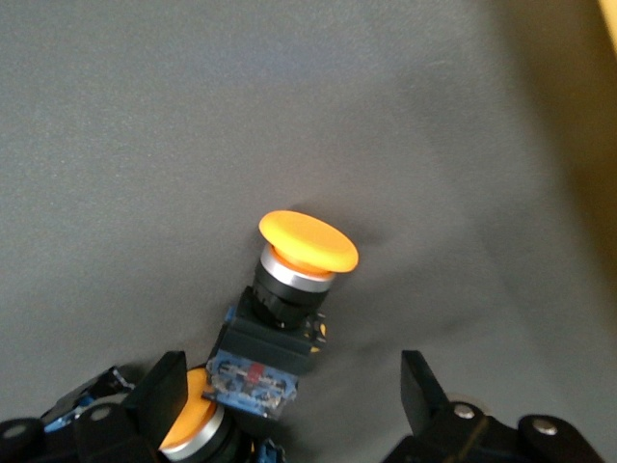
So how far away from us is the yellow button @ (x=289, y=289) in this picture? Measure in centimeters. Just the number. 14.3
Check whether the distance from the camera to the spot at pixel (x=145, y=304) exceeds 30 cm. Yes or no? no
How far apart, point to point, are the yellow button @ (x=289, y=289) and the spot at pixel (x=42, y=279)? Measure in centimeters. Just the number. 10.8
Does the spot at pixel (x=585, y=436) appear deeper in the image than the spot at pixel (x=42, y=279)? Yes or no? yes
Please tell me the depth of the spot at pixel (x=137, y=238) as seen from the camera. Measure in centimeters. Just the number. 15.6
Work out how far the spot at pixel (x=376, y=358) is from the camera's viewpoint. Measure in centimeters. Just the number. 17.7
